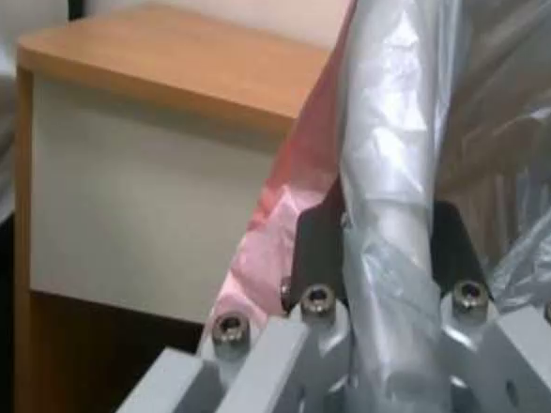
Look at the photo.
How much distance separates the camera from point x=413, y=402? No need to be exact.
Depth: 9 centimeters.
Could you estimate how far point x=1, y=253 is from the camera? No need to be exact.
Roughly 60 centimeters from the viewpoint.
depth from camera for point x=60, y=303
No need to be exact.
That's 51 centimeters.
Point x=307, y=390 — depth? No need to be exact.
The camera is 9 centimeters from point x=307, y=390.
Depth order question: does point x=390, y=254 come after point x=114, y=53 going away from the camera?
Nope.
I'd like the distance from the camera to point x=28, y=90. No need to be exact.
The depth is 39 centimeters.
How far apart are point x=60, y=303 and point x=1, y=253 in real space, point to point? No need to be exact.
approx 14 centimeters
